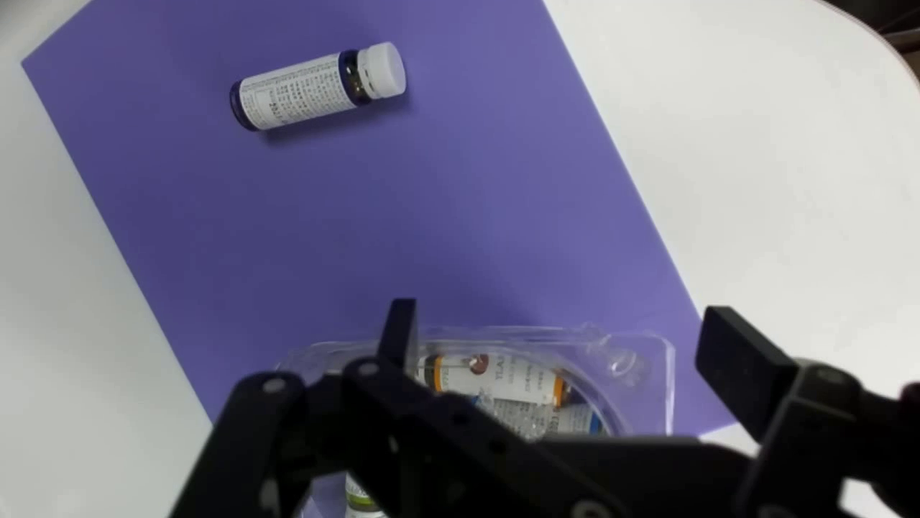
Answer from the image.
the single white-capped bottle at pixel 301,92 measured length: 3.2 inches
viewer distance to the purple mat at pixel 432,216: 10.0 inches
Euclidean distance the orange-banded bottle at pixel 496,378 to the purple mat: 3.2 inches
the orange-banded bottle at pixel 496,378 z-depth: 9.1 inches
